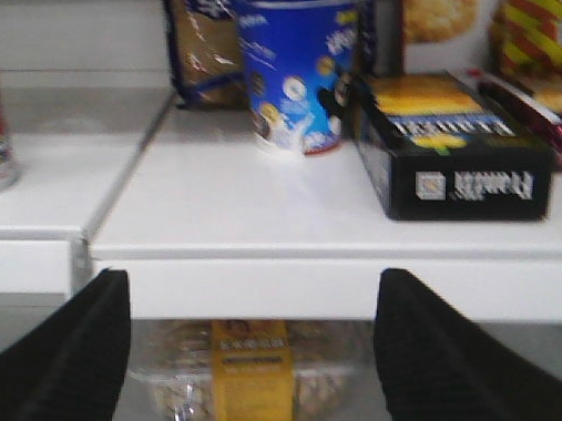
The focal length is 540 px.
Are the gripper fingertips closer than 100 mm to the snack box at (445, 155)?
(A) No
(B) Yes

A

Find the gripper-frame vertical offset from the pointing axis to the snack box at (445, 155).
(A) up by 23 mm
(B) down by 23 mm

B

